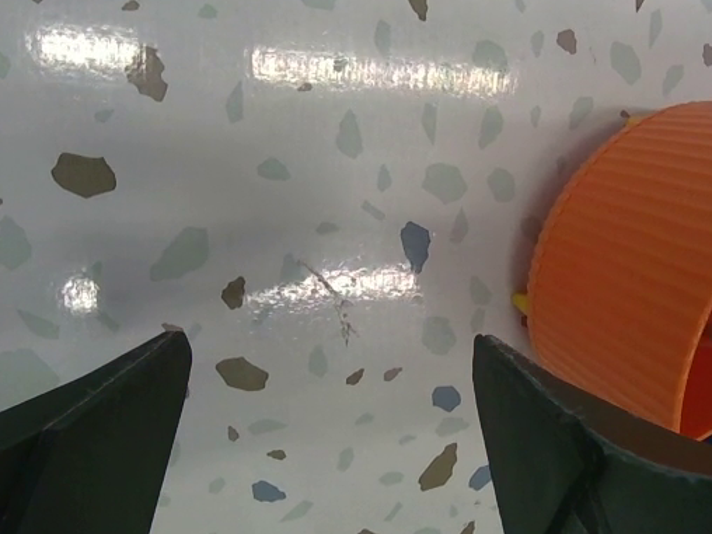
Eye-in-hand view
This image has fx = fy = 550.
Q1. Estimate how far pixel x=122, y=374 lies from pixel x=614, y=9 in the physical scene.
A1. 229 mm

Q2. what is distance of pixel x=331, y=468 to the camera
A2. 236 mm

Q3. How far do you reckon pixel x=349, y=337 is from pixel x=209, y=56?
A3. 116 mm

Q4. How far from the camera would you say pixel x=122, y=374 is?
A4. 107 mm

Q5. I need the actual distance from pixel x=331, y=468 to pixel x=118, y=199, not the on-screen one.
A5. 140 mm

Q6. From this vantage point, how far off is pixel x=457, y=330?
A6. 237 mm

Q7. What's the distance from my viewpoint to pixel x=118, y=199?
A7. 181 mm

Q8. Taking pixel x=209, y=56 as the closer one, how much farther is pixel x=614, y=9?
A8. 42 mm

